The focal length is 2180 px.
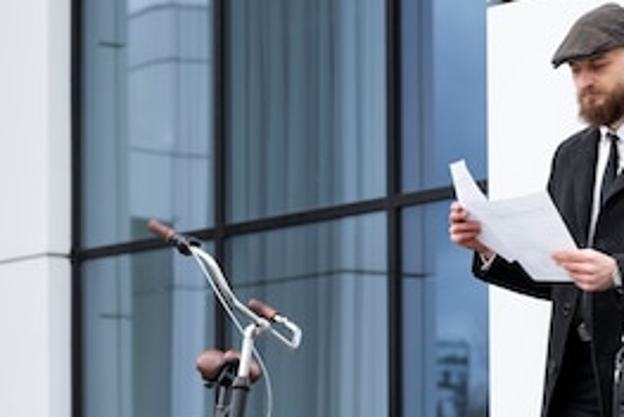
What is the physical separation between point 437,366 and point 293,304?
125 cm

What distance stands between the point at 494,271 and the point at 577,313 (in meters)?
0.29

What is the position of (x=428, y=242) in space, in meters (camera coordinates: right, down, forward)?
(0.65, 0.19, 12.25)

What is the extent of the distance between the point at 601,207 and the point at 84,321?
353 inches

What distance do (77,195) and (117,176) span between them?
39 cm

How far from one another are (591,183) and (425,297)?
20.4 feet

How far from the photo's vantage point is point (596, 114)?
593 centimetres

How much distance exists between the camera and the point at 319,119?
42.5 ft

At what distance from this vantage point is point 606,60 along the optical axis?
19.2 feet

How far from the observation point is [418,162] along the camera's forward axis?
12.3m

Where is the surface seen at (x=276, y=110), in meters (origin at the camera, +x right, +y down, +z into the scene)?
(-0.22, -0.60, 13.28)

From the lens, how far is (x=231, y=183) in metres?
13.6

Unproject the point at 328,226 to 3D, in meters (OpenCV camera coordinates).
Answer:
(0.10, 0.10, 12.86)

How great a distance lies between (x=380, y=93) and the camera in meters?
12.6

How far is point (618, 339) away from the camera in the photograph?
5831mm

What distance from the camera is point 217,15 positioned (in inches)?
542

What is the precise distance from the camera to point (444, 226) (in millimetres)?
12183

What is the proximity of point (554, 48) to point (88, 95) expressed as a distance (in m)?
8.26
